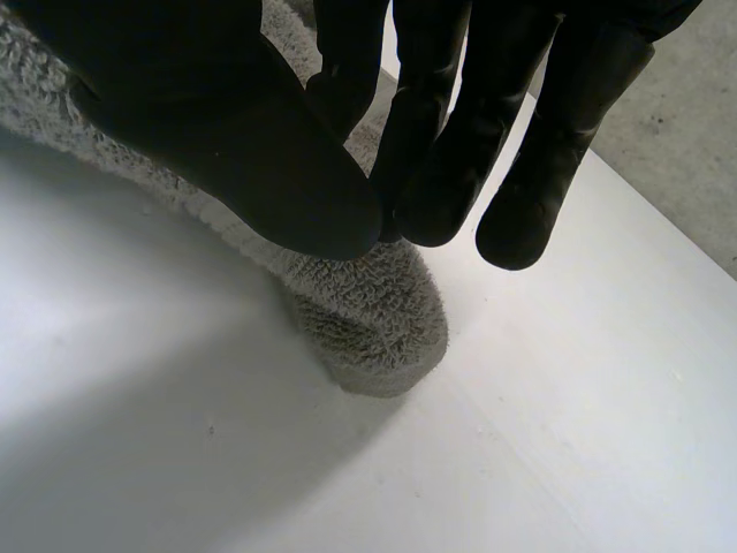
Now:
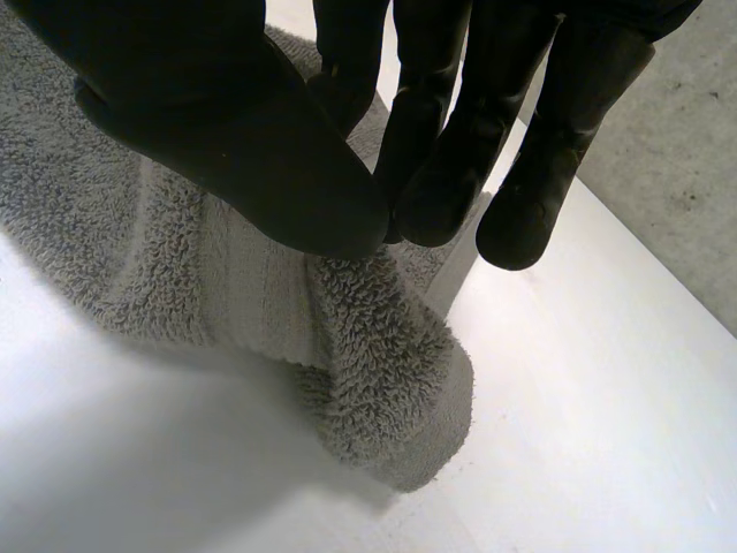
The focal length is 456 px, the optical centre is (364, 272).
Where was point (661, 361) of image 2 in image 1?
[633, 266]
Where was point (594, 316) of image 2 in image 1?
[569, 226]
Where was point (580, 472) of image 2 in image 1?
[558, 345]
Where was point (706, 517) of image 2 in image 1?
[672, 385]
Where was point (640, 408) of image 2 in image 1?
[613, 300]
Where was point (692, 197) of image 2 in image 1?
[660, 120]
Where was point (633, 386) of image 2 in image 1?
[607, 283]
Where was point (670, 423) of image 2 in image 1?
[641, 314]
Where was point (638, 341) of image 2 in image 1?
[611, 249]
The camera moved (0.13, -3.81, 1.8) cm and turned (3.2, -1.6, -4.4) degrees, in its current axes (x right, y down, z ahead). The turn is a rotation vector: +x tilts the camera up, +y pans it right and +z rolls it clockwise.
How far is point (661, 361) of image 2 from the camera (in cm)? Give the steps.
Match in image 1: (633, 266)
Lens distortion: small
Without the rotation = (633, 266) rotated by (-3.2, 1.6, 4.4) degrees = (650, 313)
Parallax in y = 313 - 361 = -48 px
Pixels from centre = 313 - 272 = 41 px
Depth = (focal length × move down - pixels from centre × move ahead) / parallax = (456 × (-3.81) - 41 × 1.8) / (-48) = (-1737.36 - 73.8) / (-48) = -1811.16 / (-48) = 37.7 cm
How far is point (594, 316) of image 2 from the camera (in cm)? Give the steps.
Match in image 1: (569, 226)
Lens distortion: small
Without the rotation = (569, 226) rotated by (-3.2, 1.6, 4.4) degrees = (586, 268)
Parallax in y = 268 - 316 = -48 px
Pixels from centre = 268 - 272 = -4 px
Depth = (focal length × move down - pixels from centre × move ahead) / parallax = (456 × (-3.81) - (-4) × 1.8) / (-48) = (-1737.36 - (-7.2)) / (-48) = -1730.16 / (-48) = 36.0 cm
